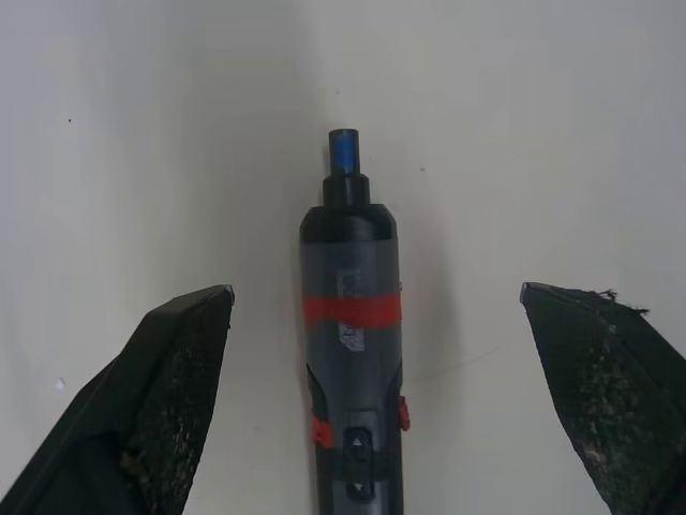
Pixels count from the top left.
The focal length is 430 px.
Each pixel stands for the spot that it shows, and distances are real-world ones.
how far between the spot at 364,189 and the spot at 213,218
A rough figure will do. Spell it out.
Five centimetres.
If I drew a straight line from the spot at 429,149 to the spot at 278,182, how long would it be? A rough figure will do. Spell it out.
Five centimetres.
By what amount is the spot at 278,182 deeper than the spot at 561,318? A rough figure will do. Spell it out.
Six centimetres.
